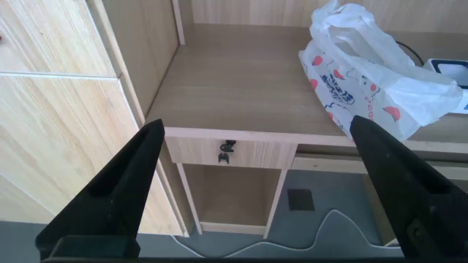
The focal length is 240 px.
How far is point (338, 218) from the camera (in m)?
1.119
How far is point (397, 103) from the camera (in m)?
0.383
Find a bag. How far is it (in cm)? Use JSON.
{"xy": [369, 83], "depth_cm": 41.0}
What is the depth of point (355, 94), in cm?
45.5
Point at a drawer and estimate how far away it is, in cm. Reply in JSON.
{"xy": [194, 150], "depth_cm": 56.4}
